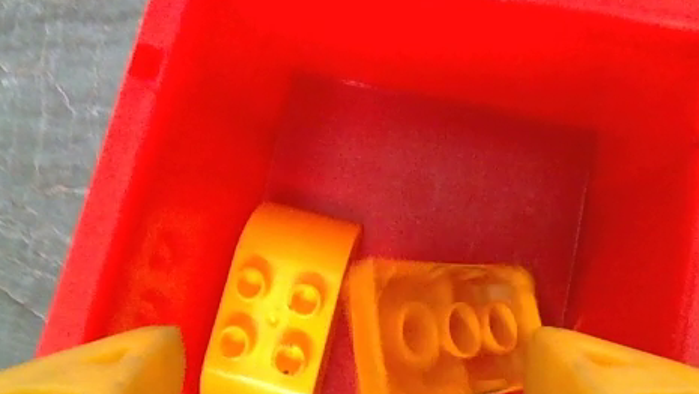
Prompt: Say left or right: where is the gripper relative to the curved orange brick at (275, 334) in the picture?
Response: right

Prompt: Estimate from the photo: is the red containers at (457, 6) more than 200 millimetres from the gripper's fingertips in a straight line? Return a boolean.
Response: false

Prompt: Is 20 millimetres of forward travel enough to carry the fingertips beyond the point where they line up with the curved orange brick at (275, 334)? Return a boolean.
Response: false

